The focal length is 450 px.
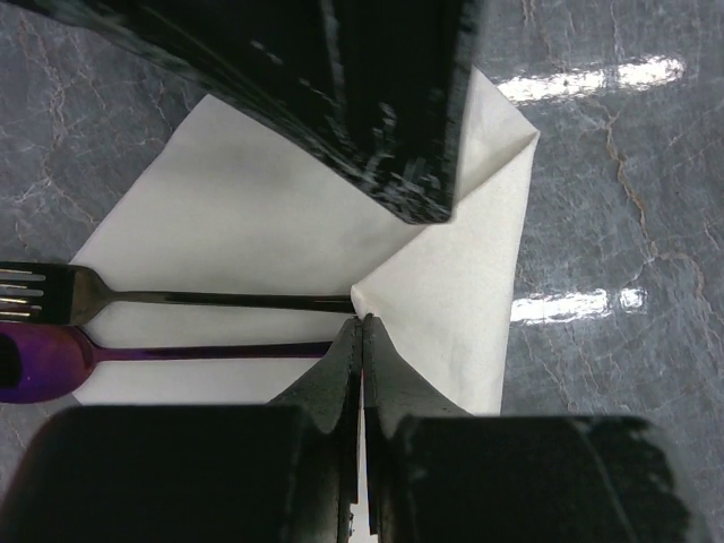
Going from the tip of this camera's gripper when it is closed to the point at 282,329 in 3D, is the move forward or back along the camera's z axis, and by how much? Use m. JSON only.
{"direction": "forward", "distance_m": 0.025}

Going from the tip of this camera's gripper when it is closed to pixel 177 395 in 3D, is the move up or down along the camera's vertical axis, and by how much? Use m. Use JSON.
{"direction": "down", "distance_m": 0.032}

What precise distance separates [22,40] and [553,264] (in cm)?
21.3

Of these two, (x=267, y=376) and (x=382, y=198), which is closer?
(x=382, y=198)

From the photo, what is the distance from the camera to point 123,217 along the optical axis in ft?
0.558

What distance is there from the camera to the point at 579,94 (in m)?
0.155

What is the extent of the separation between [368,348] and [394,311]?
0.047 meters

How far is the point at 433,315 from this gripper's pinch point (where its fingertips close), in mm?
29

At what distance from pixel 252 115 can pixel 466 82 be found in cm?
4.3

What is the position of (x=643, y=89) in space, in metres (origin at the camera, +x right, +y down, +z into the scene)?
(0.096, -0.064, 0.153)

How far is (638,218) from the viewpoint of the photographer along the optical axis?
161 mm

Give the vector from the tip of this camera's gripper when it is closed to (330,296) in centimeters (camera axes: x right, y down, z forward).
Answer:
(-1.3, -0.9, 2.1)

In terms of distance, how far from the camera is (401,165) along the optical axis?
100 millimetres

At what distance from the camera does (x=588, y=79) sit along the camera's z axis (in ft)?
0.504

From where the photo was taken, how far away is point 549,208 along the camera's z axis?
0.531ft

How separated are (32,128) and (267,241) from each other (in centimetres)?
10.0

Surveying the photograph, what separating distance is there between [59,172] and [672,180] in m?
0.229

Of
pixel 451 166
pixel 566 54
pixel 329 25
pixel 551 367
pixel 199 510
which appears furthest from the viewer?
pixel 551 367

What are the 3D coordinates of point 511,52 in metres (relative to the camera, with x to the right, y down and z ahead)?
(0.050, -0.077, 0.153)

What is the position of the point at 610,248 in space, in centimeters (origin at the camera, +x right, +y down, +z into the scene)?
(9.0, -0.9, 16.4)

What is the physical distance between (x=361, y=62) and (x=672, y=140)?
133 millimetres

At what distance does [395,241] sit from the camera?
0.542ft

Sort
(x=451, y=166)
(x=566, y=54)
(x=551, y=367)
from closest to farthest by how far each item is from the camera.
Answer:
1. (x=451, y=166)
2. (x=566, y=54)
3. (x=551, y=367)

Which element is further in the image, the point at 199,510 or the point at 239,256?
the point at 239,256

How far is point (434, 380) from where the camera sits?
16.8 centimetres

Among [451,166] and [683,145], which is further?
[683,145]

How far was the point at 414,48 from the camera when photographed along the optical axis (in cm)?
7.9
